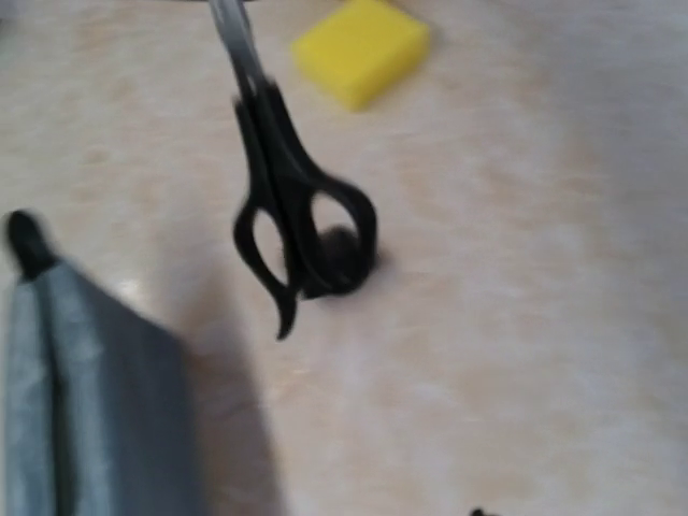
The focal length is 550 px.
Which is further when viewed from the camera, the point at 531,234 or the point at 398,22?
the point at 398,22

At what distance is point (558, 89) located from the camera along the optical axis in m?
0.392

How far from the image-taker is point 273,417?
322mm

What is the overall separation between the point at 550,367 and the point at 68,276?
27.5cm

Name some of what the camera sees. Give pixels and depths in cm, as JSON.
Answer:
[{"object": "scissors", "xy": [289, 214], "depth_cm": 14.0}]

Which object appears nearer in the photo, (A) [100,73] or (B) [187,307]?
(B) [187,307]

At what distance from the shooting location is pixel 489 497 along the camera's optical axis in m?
0.285

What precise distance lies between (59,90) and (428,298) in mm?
394

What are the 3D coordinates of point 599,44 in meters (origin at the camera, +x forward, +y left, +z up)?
(0.407, -0.213, 0.175)

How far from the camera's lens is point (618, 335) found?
0.311 m

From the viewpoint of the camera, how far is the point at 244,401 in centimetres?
32.9

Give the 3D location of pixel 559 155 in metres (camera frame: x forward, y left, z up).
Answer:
(0.369, -0.156, 0.073)

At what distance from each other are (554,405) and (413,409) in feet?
0.270

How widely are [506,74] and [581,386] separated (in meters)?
0.241

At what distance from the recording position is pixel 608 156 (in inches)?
14.29

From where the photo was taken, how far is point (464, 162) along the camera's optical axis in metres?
0.377

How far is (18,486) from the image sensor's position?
23.3 cm

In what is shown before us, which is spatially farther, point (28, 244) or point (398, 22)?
point (398, 22)
